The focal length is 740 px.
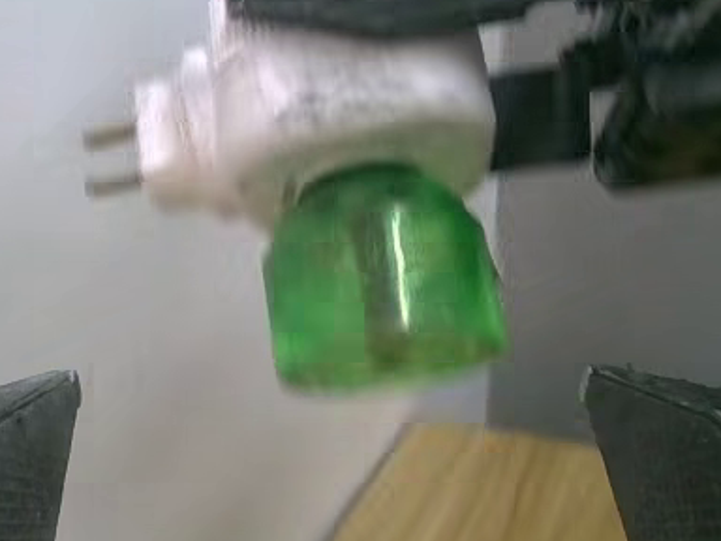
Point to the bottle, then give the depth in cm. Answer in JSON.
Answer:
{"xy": [385, 277], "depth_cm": 10.6}

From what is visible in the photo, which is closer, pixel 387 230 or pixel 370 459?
pixel 387 230

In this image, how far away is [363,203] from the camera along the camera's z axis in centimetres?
10.7

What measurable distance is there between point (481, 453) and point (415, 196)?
0.399m

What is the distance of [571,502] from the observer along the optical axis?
1.410ft

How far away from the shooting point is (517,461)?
46.9 cm

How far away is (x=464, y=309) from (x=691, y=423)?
0.118 feet

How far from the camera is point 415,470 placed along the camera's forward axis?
0.466m

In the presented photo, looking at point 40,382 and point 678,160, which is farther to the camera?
point 678,160

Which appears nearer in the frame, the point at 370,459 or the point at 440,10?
the point at 440,10

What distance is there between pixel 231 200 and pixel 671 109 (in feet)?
0.235

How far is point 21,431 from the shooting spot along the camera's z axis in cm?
7.6

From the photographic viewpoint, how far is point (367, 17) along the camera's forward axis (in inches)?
4.15

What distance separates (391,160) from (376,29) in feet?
0.059

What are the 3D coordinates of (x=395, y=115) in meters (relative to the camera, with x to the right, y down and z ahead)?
(0.004, -0.021, 0.105)

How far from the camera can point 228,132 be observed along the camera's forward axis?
108mm

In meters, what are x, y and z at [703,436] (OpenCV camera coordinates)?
(0.035, 0.017, 0.078)

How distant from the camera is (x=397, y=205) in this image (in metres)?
0.107
